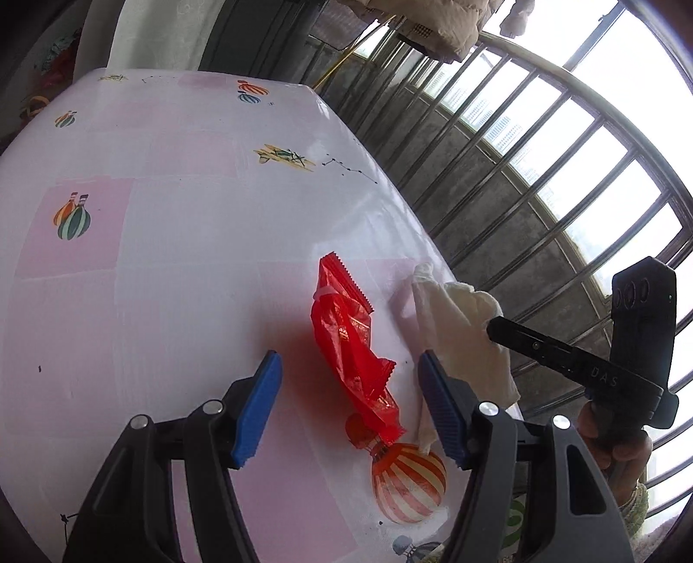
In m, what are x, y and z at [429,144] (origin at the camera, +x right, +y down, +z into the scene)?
(0.337, -0.601, 0.931)

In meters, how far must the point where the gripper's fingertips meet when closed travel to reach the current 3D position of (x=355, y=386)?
0.01

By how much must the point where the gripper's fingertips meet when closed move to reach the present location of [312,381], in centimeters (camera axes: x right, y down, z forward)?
(-2.1, 1.9, 2.3)

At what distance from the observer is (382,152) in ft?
3.92

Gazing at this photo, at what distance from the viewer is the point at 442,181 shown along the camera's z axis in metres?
0.92

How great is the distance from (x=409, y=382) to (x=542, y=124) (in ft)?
2.87

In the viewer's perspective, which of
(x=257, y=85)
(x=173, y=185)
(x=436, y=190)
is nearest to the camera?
(x=173, y=185)

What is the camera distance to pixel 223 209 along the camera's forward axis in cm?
18.9

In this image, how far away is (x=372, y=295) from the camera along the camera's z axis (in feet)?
0.71

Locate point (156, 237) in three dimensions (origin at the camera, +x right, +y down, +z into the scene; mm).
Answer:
(-131, -37, 146)

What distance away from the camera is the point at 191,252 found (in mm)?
156

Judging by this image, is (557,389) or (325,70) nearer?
(557,389)

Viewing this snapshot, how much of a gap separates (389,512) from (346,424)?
0.07 meters

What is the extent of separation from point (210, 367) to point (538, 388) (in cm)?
98.0

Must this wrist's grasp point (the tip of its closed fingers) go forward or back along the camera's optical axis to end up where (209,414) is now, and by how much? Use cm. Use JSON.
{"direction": "back", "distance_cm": 6.1}

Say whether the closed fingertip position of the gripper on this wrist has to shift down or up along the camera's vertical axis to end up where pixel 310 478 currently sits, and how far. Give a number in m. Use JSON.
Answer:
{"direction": "down", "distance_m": 0.067}

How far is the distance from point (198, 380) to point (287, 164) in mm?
236

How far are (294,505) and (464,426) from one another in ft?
0.34

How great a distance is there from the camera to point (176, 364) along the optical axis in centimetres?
11.8

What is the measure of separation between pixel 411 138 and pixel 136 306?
1205 mm

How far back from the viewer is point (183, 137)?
0.695 feet

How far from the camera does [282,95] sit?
39.5 centimetres

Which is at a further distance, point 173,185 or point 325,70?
point 325,70

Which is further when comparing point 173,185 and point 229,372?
point 173,185

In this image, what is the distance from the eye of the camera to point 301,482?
0.12 m

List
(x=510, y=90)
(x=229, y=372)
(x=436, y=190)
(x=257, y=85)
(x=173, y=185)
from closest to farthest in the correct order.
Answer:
(x=229, y=372) < (x=173, y=185) < (x=257, y=85) < (x=510, y=90) < (x=436, y=190)

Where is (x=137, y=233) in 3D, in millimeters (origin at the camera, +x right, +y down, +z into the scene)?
(-145, -41, 139)
